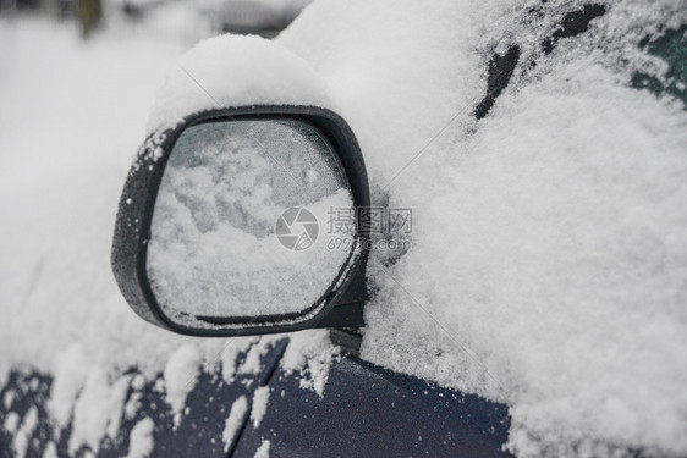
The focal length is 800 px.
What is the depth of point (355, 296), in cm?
71.4
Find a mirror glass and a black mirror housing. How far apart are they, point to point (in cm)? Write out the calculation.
Mirror glass: pixel (249, 222), depth ≈ 68.6 cm
Black mirror housing: pixel (143, 208), depth ≈ 59.1 cm
Difference across the image ≈ 6.8 cm
Depth difference = 68.6 - 59.1 = 9.5 cm
Distance = sqrt(difference across the image^2 + depth difference^2) = sqrt(6.8^2 + 9.5^2) = 11.7 cm
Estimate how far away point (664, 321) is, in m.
0.554
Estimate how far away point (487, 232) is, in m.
0.646
